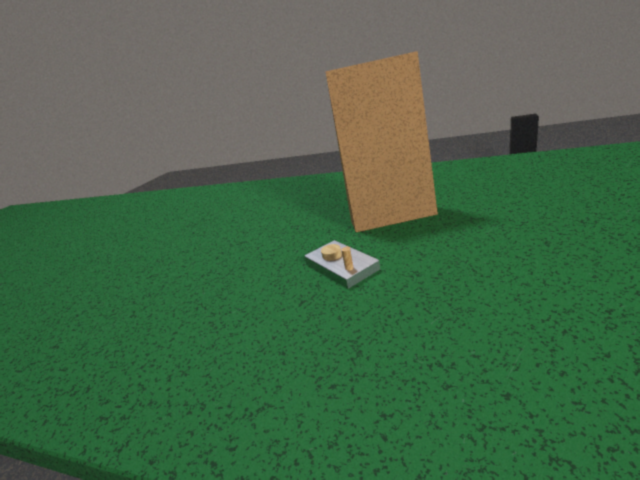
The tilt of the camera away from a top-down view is 64 degrees.
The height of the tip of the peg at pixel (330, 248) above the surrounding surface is 9 millimeters.
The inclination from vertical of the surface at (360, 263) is 89 degrees.
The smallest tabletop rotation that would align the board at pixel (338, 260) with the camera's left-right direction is 54 degrees.
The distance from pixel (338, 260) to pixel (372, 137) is 177 millimeters.
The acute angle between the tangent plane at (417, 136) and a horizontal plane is 80 degrees.
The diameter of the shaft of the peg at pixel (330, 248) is 24 millimeters.
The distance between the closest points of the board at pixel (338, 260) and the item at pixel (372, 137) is 49 millimeters.
